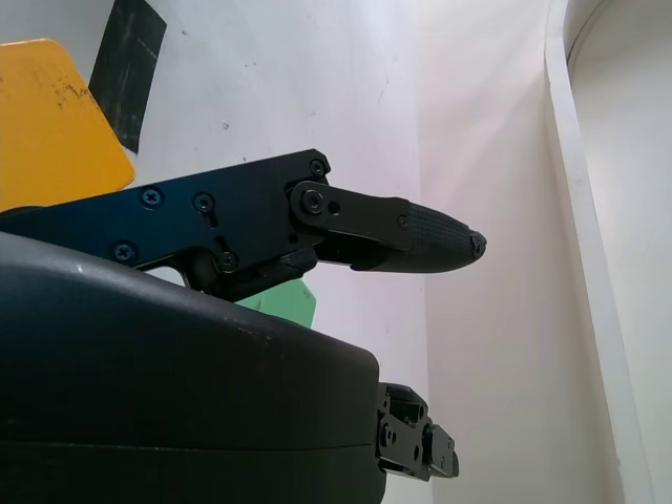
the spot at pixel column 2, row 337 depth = 4.5 cm
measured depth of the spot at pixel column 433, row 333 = 66.7 cm
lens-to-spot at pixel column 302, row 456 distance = 7.2 cm
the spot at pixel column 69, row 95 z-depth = 12.3 cm
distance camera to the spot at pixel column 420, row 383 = 60.6 cm
